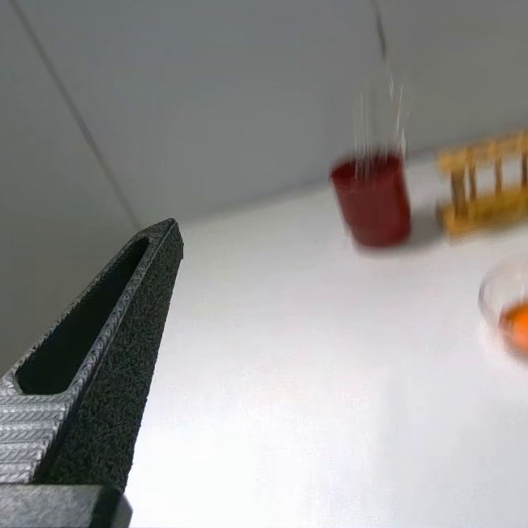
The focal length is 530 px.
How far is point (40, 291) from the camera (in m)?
0.84
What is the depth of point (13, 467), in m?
0.06
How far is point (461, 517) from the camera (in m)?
0.32
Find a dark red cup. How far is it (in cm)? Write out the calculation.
Location: (367, 176)
Edges: (364, 155), (377, 247)
Size in the image = √((377 − 364)² + (247 − 155)²) = 93 px
True size ≈ 10.5 cm
Distance from the camera = focal length × true size / size in the image = 530 × 10.5 / 93 = 59.8 cm
